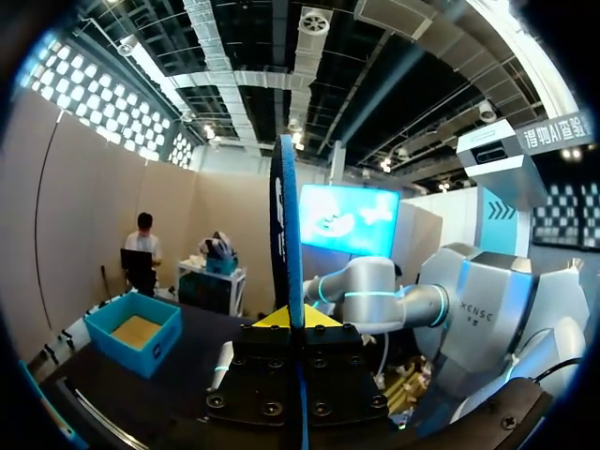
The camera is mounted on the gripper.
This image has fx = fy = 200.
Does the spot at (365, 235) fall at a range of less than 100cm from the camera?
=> no
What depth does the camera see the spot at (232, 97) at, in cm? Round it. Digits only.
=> 409
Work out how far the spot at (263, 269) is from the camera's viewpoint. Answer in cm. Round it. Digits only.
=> 249
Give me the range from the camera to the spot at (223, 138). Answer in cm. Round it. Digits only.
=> 652
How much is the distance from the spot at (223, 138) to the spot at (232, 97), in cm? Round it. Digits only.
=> 268
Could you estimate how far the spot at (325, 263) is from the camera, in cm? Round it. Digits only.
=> 225
